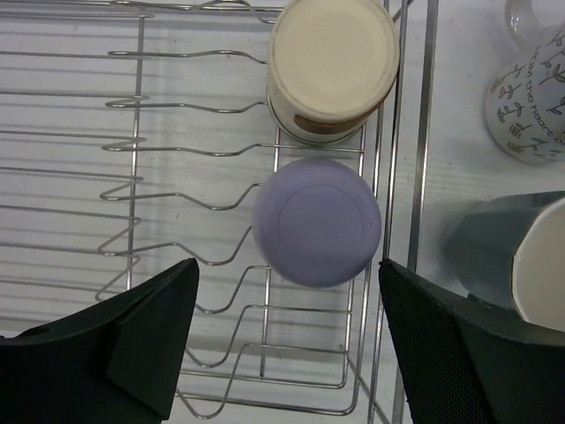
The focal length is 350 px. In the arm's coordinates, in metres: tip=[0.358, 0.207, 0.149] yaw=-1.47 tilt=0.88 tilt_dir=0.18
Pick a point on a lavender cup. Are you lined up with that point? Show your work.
Lavender cup: pixel (316, 214)
Where the gripper would land, going straight down: (286, 259)
Offset right in the image ≈ 0.013 m
Offset up in the image ≈ 0.020 m
Image right, in the arm's axes = (cos(yaw), sin(yaw)) = (cos(-1.47), sin(-1.47)) = (0.101, -0.995)
Image up, in the arm's axes = (-sin(yaw), cos(yaw)) = (0.995, 0.101)
Move = offset right × image right + offset up × image up = 0.013 × (0.101, -0.995) + 0.020 × (0.995, 0.101) = (0.021, -0.011) m
Goal = tip + move = (0.358, 0.207) + (0.021, -0.011) = (0.379, 0.196) m
Length of the move = √(0.021² + (-0.011)²) = 0.024 m
Lined up (within 0.02 m)? 0.024 ≥ 0.02, so no
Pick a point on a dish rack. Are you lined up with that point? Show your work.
Dish rack: pixel (142, 141)
Where the gripper would land, going straight down: (286, 259)
Offset right in the image ≈ -0.134 m
Offset up in the image ≈ 0.081 m
Image right, in the arm's axes = (cos(yaw), sin(yaw)) = (cos(-1.47), sin(-1.47)) = (0.101, -0.995)
Image up, in the arm's axes = (-sin(yaw), cos(yaw)) = (0.995, 0.101)
Move = offset right × image right + offset up × image up = -0.134 × (0.101, -0.995) + 0.081 × (0.995, 0.101) = (0.067, 0.142) m
Goal = tip + move = (0.358, 0.207) + (0.067, 0.142) = (0.425, 0.349) m
Length of the move = √(0.067² + 0.142²) = 0.157 m
Lined up (within 0.02 m)? 0.157 ≥ 0.02, so no
